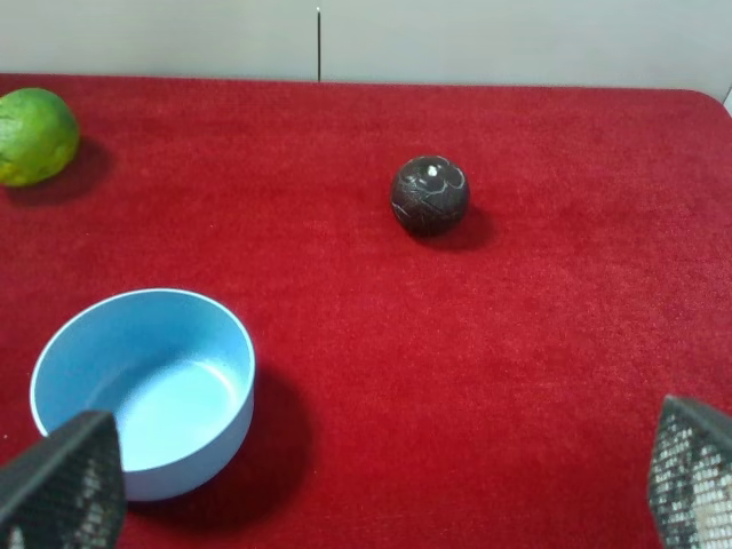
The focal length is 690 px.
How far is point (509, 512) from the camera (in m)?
0.394
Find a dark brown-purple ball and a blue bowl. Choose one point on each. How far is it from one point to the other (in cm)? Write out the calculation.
Dark brown-purple ball: pixel (430, 193), depth ≈ 49.5 cm
Blue bowl: pixel (161, 357), depth ≈ 43.6 cm
Offset in the image plane ≈ 20.4 cm
Depth offset = 49.5 − 43.6 = 5.9 cm
Straight-line distance = √(offset in the image plane² + depth offset²) = √(20.4² + 5.9²) = 21.2 cm
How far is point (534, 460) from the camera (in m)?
0.416
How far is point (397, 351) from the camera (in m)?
0.461
